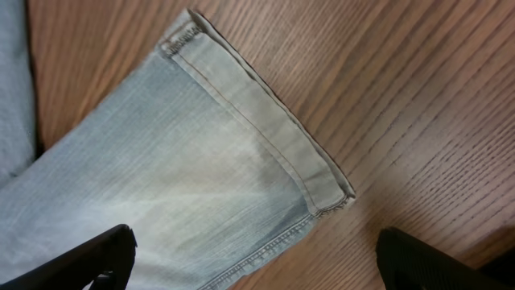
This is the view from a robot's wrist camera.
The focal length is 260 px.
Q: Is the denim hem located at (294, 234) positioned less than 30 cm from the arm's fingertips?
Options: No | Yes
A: Yes
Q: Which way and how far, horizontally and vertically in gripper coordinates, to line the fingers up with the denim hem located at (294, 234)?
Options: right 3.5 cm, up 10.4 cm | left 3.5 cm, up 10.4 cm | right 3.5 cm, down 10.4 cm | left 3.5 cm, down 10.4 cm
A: right 3.5 cm, down 10.4 cm
